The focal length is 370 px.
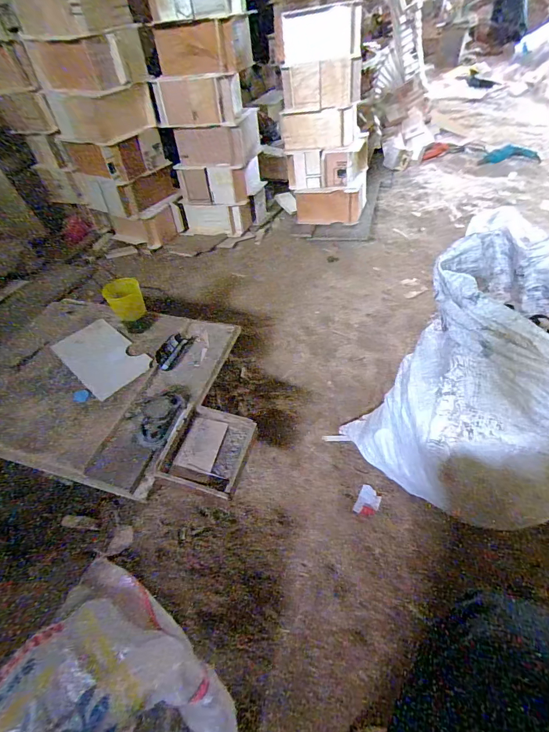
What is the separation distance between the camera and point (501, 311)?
0.463m

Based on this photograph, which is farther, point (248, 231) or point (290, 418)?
point (248, 231)

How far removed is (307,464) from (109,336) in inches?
25.42

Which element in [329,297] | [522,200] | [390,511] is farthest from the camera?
[522,200]

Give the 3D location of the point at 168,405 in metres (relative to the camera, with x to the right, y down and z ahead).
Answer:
(-0.197, 0.074, 0.691)

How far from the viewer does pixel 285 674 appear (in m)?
0.567

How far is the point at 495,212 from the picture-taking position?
62.7cm

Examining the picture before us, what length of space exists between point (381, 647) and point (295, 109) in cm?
145.4

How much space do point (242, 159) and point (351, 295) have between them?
604mm

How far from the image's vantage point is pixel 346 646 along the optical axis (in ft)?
1.971

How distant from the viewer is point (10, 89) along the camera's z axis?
1.125 meters

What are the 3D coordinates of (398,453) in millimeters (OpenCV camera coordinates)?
(232, 164, 690)

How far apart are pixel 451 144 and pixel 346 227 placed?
985mm

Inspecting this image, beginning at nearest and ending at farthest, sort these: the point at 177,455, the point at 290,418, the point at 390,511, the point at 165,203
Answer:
the point at 177,455 < the point at 390,511 < the point at 290,418 < the point at 165,203

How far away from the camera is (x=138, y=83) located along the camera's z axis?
1104mm

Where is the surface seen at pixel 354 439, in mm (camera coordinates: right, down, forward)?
(173, 159, 798)

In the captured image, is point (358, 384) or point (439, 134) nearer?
point (358, 384)

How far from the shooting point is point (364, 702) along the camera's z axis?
55.6 cm

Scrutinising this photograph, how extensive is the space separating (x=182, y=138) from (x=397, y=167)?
1.076 meters

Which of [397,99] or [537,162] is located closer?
[537,162]

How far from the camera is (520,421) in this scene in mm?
487

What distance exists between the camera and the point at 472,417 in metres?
0.520

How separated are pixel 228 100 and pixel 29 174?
71.3 cm
